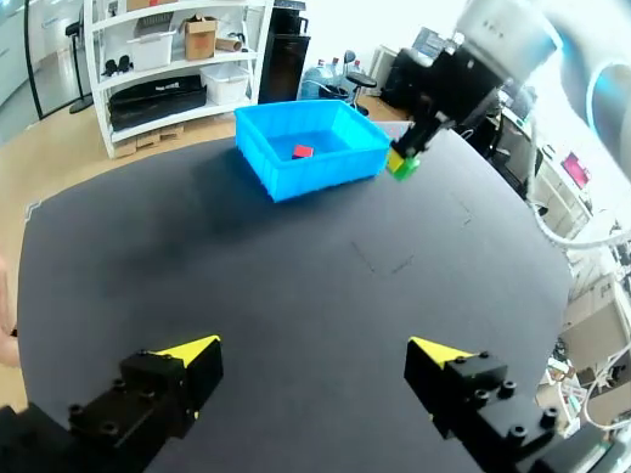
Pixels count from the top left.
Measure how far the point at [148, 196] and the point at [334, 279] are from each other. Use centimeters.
28.9 centimeters

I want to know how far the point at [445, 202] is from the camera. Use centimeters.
46.1 centimeters

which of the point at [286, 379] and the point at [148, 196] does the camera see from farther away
the point at [148, 196]

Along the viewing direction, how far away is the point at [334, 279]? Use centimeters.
30.3 centimeters

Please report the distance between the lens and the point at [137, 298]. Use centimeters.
22.9 centimeters

